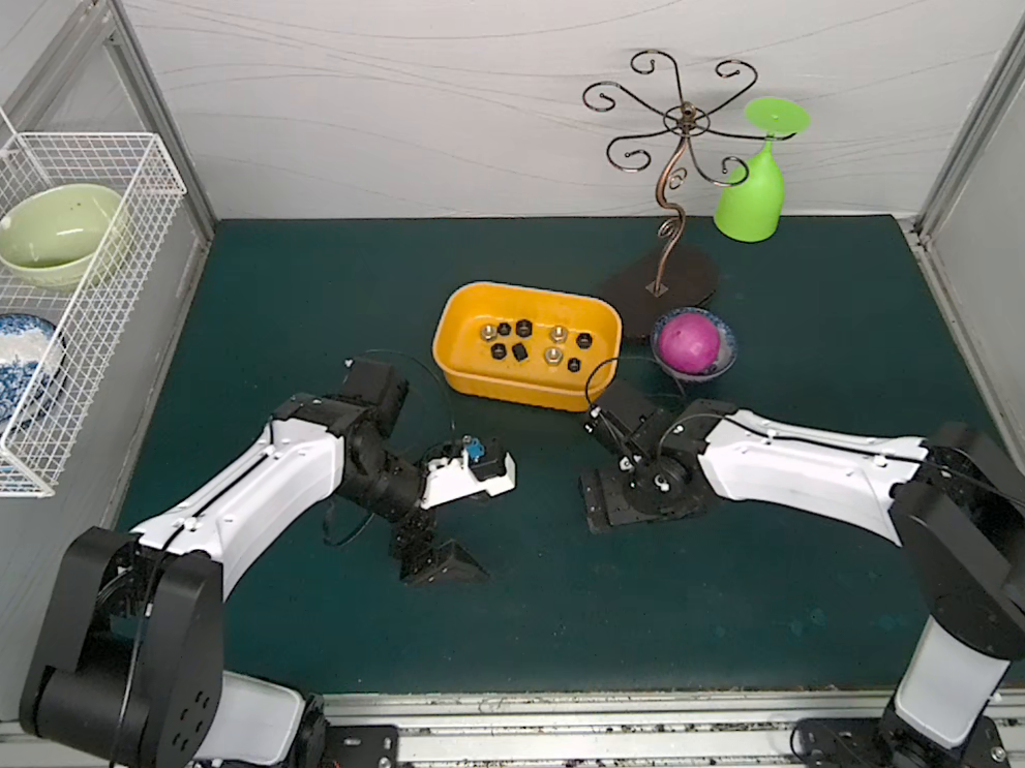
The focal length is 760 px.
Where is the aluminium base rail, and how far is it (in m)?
(466, 759), 0.764 m
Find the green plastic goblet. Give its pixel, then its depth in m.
(747, 210), 0.957 m
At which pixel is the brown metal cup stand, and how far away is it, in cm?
(688, 124), 90.4 cm
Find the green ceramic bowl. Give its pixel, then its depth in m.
(50, 240), 0.727 m
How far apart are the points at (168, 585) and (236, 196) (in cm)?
89.3
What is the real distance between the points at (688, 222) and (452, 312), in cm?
35.0
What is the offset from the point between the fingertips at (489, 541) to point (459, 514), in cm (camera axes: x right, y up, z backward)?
-2.3, 5.2, 8.1
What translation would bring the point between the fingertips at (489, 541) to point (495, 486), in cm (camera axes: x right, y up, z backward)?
1.1, 7.8, 7.7
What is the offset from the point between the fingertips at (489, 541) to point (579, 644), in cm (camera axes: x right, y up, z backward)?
9.7, -12.1, -2.4
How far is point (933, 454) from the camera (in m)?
0.515
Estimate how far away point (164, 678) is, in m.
0.425
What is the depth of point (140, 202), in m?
0.737
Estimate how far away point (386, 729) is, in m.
0.770
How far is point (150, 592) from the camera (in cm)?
47.2
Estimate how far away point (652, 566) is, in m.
0.885
